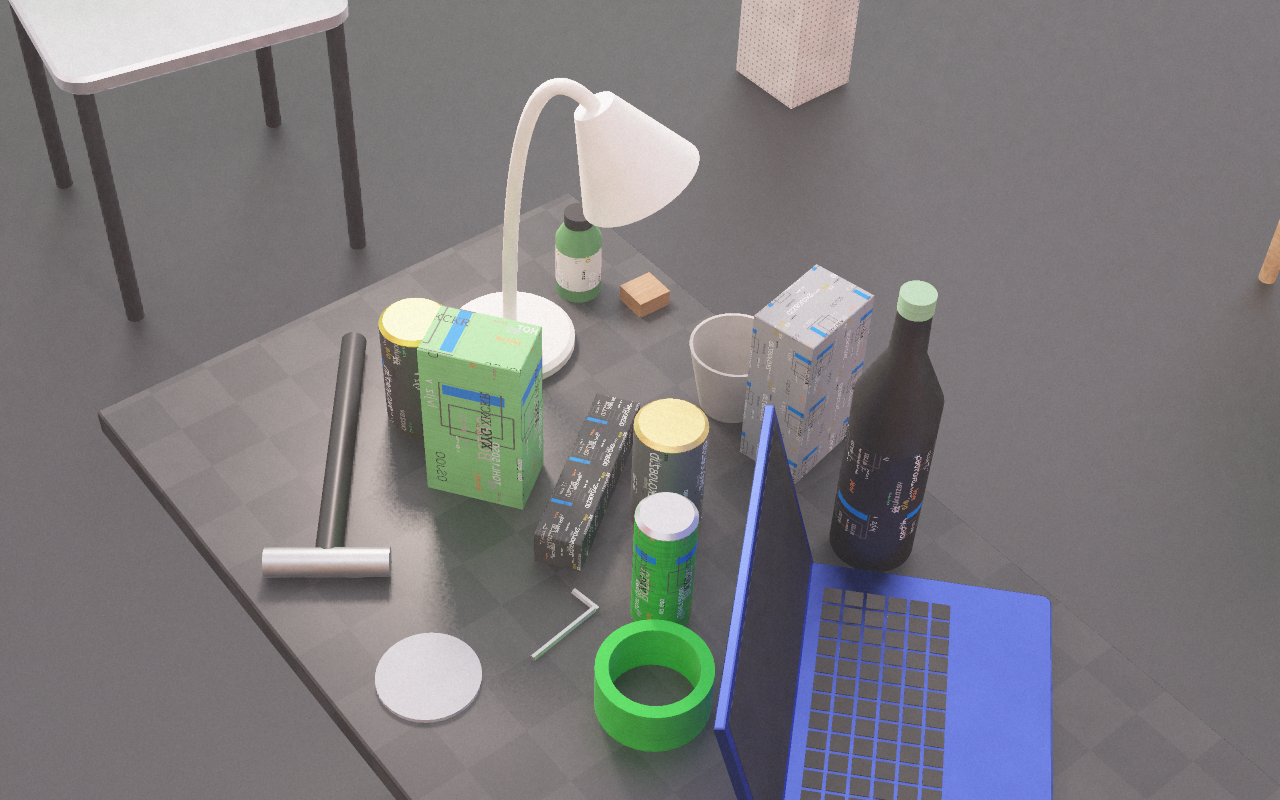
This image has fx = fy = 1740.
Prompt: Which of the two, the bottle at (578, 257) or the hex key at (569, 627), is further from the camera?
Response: bottle

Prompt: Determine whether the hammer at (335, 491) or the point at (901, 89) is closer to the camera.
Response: hammer at (335, 491)

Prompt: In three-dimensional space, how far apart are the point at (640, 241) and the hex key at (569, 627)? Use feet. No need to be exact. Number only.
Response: 5

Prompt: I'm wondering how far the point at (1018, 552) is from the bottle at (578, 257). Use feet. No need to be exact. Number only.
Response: 3

